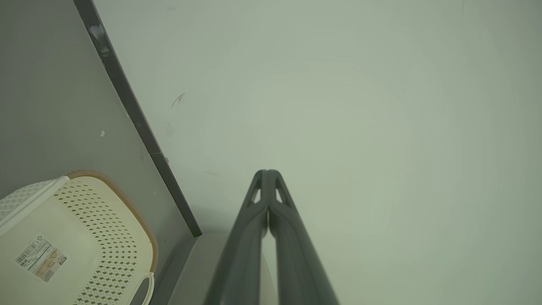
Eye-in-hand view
Q: What's the camera depth reading for point (163, 202), in mm? Answer in JSON.
A: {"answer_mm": 693}
Q: What's the camera depth reading for point (340, 77), in mm? Answer in JSON.
A: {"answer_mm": 482}
Q: What's the camera depth reading for point (264, 103), in mm? Answer in JSON.
A: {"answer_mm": 536}
Q: What's the camera depth reading for point (358, 267), in mm? Answer in JSON.
A: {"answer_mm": 844}
